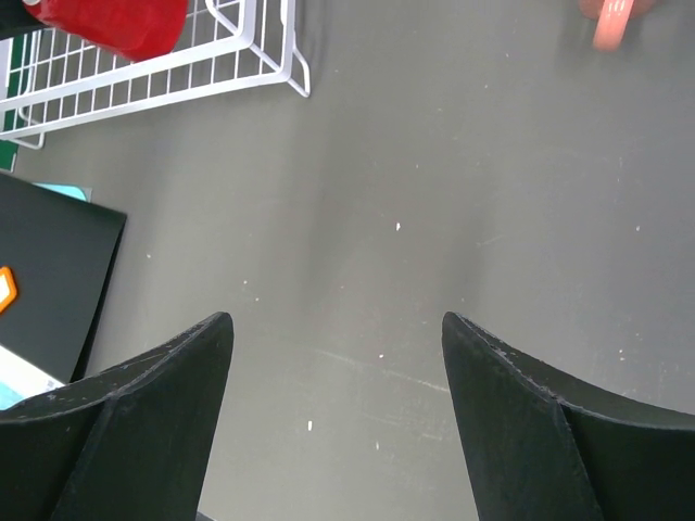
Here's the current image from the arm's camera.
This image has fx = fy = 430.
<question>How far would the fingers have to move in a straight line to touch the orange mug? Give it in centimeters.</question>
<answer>~23.3cm</answer>
